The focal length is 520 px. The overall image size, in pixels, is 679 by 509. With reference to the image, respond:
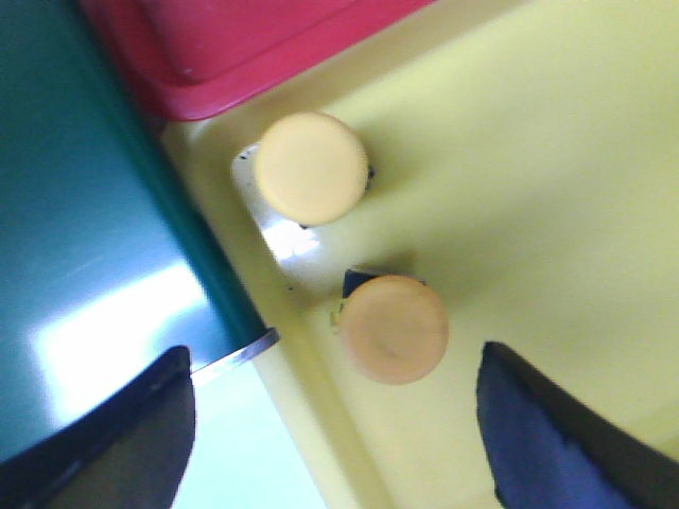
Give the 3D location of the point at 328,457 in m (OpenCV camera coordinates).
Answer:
(-0.003, 0.096, 0.234)

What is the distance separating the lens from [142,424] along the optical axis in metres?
0.09

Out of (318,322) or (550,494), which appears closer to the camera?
(550,494)

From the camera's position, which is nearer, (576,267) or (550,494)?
(550,494)

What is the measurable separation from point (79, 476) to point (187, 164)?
17.3 centimetres

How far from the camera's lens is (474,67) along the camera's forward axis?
0.827 ft

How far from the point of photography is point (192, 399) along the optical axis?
0.11 m

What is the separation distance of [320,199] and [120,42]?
117 millimetres

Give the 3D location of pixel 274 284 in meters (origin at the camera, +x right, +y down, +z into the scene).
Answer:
(-0.030, 0.021, 0.253)

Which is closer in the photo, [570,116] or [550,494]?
[550,494]

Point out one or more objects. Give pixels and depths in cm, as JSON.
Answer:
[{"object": "yellow tray", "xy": [530, 212], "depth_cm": 25.3}, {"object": "red tray", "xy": [245, 44], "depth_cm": 25.2}]

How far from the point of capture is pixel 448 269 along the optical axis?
25.4 centimetres

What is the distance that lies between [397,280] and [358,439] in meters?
0.11

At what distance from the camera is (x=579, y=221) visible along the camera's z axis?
0.25 meters

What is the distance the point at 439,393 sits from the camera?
0.26m

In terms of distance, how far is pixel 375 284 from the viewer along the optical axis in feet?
0.60

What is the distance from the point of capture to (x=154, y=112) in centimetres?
22.2

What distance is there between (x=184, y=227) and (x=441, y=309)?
96 millimetres
